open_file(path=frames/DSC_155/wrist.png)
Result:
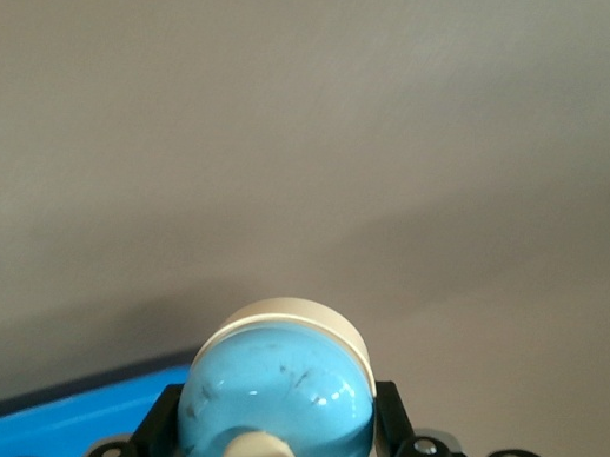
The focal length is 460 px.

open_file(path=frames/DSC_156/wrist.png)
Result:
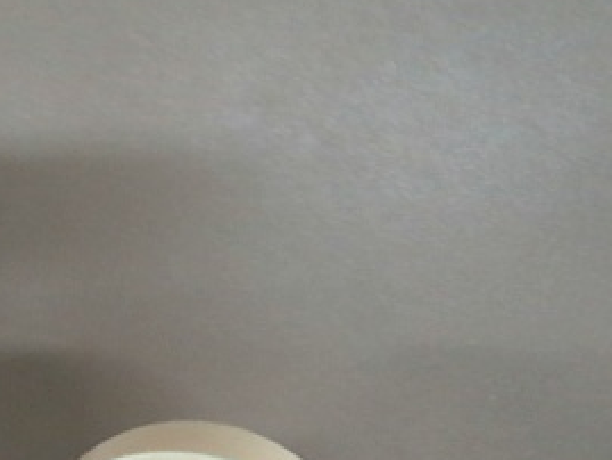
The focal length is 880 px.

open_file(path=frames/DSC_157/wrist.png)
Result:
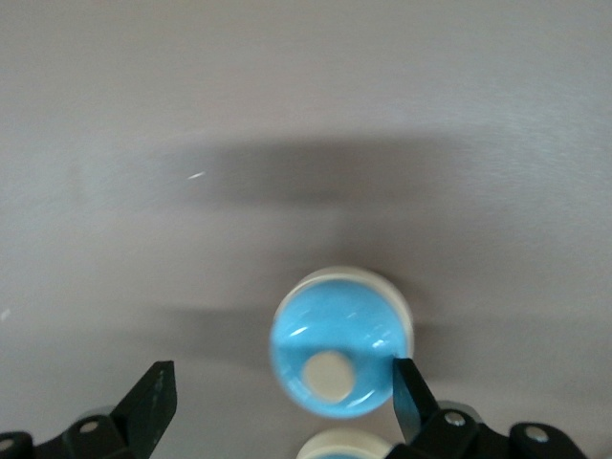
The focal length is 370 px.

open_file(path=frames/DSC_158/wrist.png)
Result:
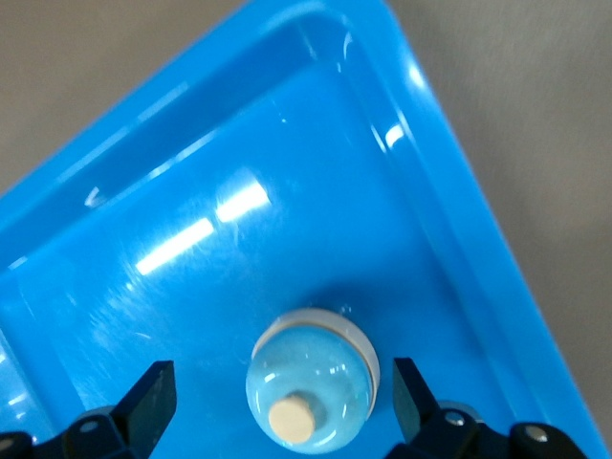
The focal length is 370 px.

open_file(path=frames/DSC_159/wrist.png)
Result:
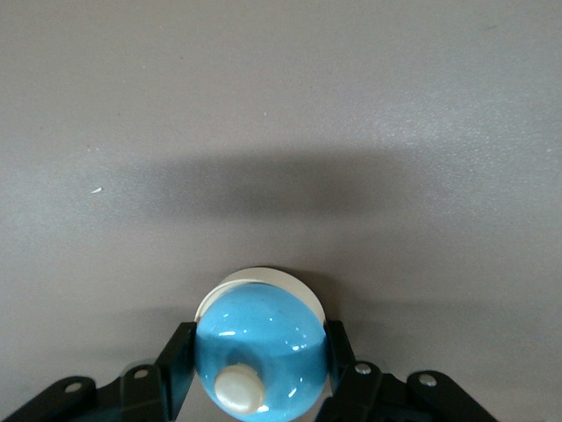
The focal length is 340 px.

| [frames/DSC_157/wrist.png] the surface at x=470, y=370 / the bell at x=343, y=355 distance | 6 centimetres |
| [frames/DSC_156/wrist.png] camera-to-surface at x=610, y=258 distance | 25 centimetres |
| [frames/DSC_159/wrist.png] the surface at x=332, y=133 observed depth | 14 centimetres |
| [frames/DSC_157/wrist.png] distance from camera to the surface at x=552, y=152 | 14 centimetres |
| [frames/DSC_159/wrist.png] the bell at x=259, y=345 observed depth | 12 centimetres |
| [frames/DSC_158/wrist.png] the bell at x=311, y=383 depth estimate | 16 centimetres |
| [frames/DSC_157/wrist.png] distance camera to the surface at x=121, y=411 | 11 centimetres |
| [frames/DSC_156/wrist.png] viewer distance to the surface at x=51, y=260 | 23 centimetres |
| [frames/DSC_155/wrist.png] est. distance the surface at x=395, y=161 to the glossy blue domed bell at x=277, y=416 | 20 centimetres |
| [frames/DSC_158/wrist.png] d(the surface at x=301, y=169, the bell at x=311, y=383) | 10 centimetres |
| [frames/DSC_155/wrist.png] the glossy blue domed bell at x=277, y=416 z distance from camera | 12 centimetres |
